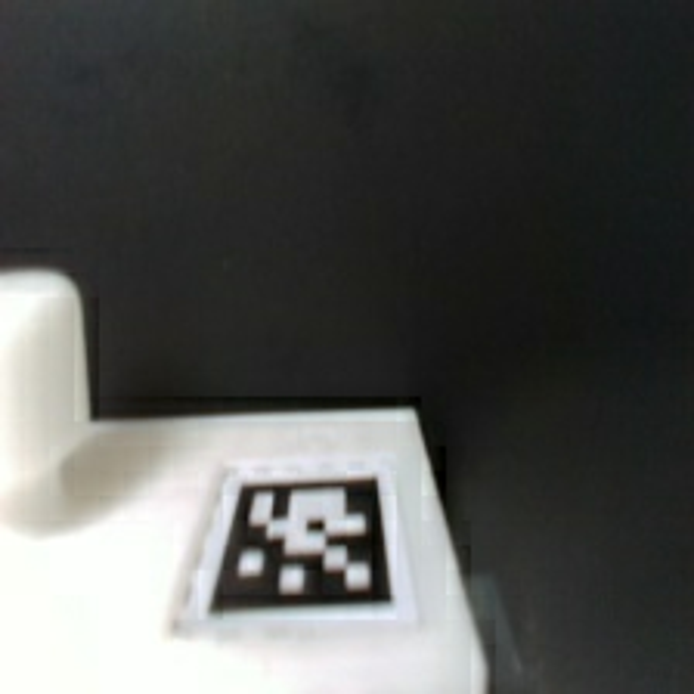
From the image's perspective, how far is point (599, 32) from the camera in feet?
0.279

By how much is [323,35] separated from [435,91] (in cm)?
2.0

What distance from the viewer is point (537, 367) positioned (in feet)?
0.307

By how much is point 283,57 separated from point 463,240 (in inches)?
1.45

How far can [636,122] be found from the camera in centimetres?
8.7

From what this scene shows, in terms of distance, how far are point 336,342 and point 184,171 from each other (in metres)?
0.032

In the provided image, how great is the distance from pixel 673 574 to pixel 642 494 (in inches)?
0.52

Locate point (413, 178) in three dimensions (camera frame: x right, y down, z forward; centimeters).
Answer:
(1.1, -1.7, 8.8)

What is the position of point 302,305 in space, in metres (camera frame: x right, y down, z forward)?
(-0.009, -0.004, 0.090)

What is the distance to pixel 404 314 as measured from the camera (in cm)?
9.1

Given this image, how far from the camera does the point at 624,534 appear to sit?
0.099m

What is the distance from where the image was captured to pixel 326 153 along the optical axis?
8.7cm

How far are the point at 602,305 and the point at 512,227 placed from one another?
1.9 centimetres

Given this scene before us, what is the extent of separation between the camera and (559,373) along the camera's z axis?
0.094m

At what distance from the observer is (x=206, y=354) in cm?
9.1

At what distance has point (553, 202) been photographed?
0.089 meters

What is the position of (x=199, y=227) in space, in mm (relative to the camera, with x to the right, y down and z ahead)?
(-27, -11, 88)

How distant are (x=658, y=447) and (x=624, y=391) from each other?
1.0 centimetres
